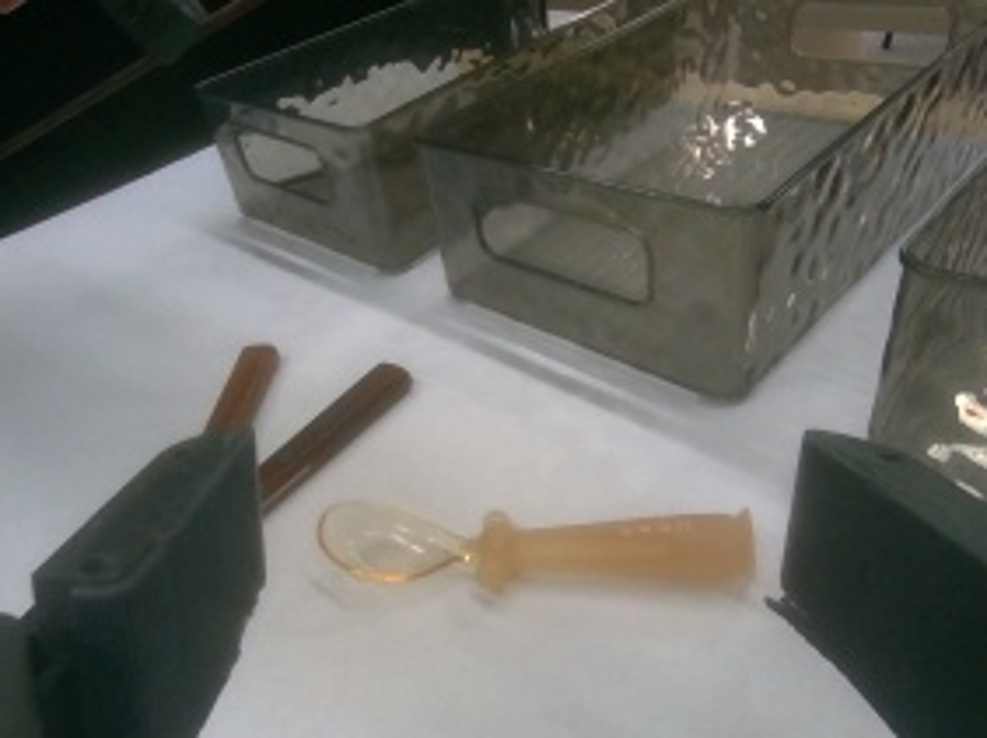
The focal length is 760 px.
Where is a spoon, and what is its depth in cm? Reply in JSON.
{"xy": [386, 547], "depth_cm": 25.2}
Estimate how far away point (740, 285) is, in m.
0.24
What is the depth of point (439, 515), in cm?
25.9
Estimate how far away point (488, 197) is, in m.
0.30
